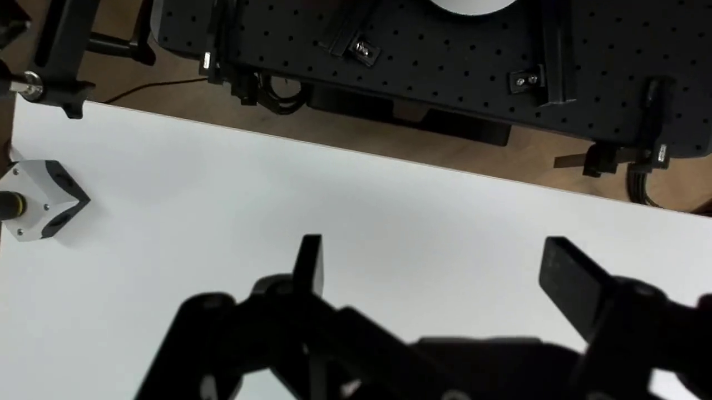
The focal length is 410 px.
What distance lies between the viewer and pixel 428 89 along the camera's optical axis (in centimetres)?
47.9

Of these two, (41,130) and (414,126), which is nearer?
(41,130)

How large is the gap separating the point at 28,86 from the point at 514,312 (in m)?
0.54

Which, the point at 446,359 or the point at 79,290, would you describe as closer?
the point at 446,359

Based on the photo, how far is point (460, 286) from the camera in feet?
1.71

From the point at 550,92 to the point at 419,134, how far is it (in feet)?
2.74

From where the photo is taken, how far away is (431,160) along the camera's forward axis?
50.43 inches

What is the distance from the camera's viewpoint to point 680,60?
0.45m

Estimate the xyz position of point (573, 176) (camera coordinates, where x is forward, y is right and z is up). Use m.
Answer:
(1.249, 0.657, 0.078)

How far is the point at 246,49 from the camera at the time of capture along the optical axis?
1.602ft

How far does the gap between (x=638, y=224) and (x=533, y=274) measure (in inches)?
5.46

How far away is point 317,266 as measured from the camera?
0.14 metres

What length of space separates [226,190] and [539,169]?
3.371 feet

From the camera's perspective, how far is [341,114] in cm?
125.0

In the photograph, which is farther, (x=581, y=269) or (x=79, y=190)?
(x=79, y=190)

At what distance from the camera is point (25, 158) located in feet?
1.82

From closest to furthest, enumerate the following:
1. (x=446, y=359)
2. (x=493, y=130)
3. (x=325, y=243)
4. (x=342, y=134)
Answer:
(x=446, y=359) → (x=325, y=243) → (x=493, y=130) → (x=342, y=134)

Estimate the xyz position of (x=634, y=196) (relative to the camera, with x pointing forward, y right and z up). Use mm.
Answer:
(1189, 805, 14)

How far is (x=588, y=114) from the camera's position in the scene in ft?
1.53

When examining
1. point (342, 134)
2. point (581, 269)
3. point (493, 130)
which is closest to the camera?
point (581, 269)

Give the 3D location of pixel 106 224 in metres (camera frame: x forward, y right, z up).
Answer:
(0.554, -0.341, -0.030)

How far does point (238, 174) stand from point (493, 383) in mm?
492

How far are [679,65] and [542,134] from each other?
823mm
